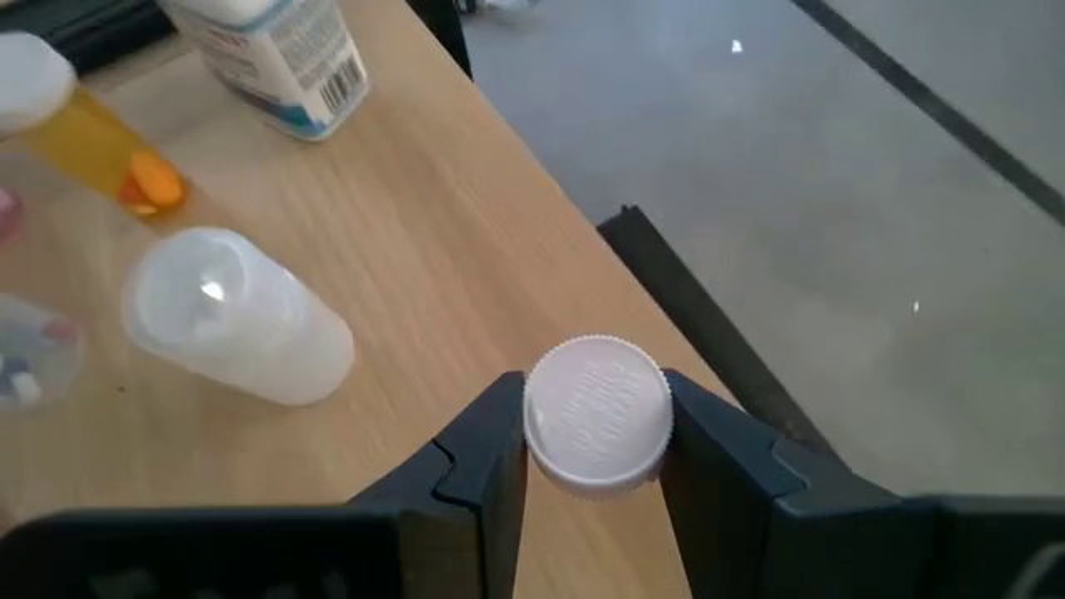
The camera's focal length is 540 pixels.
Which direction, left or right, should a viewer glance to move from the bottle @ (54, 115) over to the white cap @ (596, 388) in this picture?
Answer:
right
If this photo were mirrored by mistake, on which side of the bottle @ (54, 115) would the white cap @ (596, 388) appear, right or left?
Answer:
left
